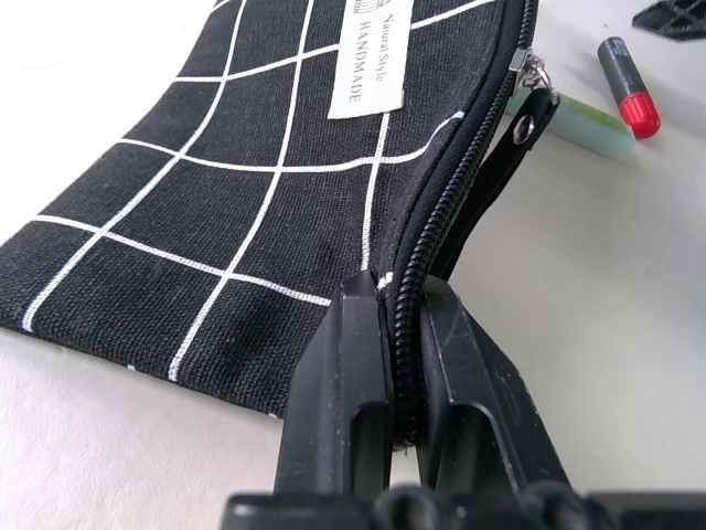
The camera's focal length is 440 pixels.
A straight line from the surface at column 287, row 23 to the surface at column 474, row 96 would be 10.0 cm long.
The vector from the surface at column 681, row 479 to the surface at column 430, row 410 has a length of 13.0 cm.
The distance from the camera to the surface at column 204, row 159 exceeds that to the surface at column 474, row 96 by 3.4 cm.
